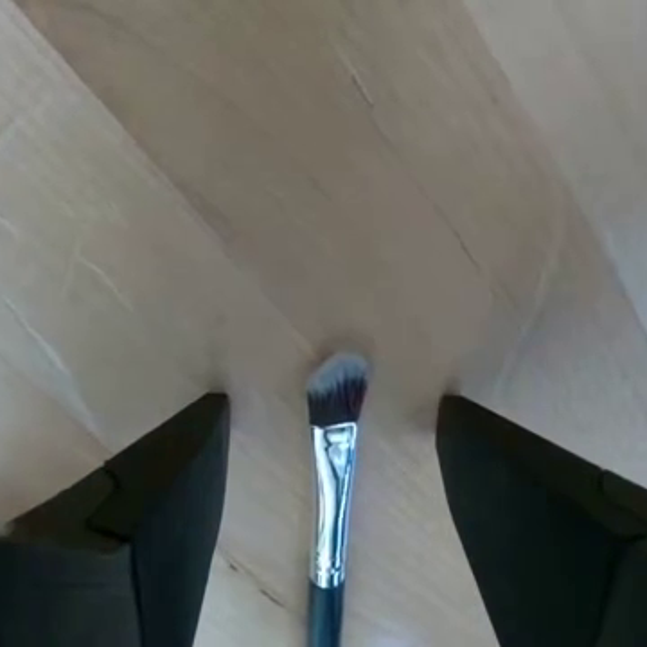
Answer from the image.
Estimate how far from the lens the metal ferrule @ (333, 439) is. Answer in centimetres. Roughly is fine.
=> 11 centimetres.
